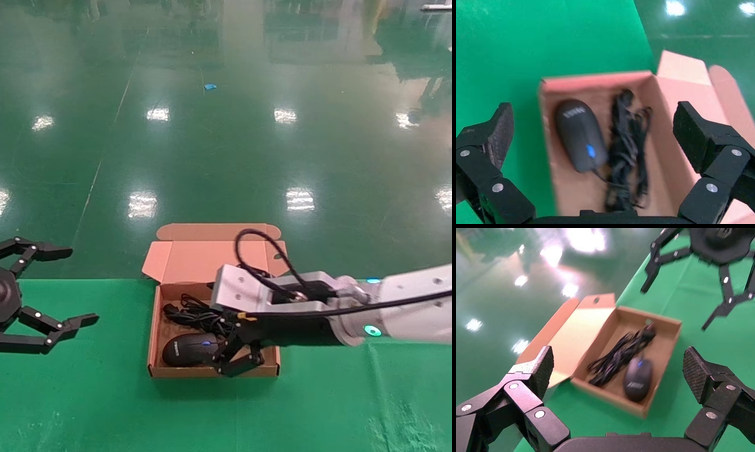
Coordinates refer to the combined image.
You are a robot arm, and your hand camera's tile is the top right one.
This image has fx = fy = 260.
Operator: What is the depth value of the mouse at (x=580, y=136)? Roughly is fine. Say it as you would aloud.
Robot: Three hundred twenty millimetres
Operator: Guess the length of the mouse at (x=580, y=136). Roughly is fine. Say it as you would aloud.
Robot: Ninety-nine millimetres
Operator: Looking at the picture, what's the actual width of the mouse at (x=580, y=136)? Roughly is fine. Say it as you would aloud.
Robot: Fifty-three millimetres
